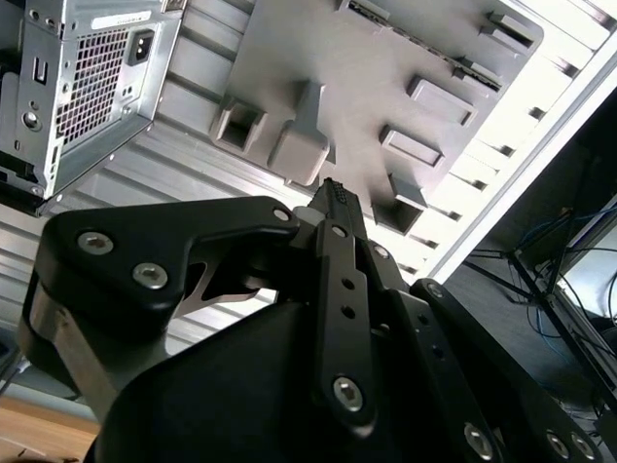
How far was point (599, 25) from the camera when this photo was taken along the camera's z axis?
303 millimetres

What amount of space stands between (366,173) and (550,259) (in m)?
1.233

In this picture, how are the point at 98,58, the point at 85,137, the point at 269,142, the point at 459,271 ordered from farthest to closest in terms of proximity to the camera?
the point at 459,271
the point at 269,142
the point at 85,137
the point at 98,58

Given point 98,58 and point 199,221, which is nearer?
point 199,221

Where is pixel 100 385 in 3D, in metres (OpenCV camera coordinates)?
(-0.037, 0.028, 0.068)

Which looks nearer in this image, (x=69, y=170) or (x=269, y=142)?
(x=69, y=170)

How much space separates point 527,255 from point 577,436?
1430 mm

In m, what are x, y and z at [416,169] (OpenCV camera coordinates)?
(0.102, -0.059, 0.365)

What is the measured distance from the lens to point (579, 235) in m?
1.107

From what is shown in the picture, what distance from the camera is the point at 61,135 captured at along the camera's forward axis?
0.199 meters

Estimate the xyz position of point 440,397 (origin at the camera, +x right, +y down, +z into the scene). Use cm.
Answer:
(2.5, 3.2, 7.3)

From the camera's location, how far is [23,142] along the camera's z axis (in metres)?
0.192

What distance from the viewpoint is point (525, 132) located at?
0.349m

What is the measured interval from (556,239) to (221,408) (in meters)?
1.471

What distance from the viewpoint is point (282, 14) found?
0.302 meters

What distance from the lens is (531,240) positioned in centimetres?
129.6

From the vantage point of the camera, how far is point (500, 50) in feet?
1.008

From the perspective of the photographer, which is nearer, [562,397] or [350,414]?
[350,414]

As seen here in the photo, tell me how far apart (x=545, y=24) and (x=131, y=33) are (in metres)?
0.314

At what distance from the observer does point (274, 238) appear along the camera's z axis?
4.34 inches

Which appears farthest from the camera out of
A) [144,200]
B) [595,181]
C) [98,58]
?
[595,181]

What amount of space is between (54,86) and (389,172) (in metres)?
0.274

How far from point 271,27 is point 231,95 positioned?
65 mm
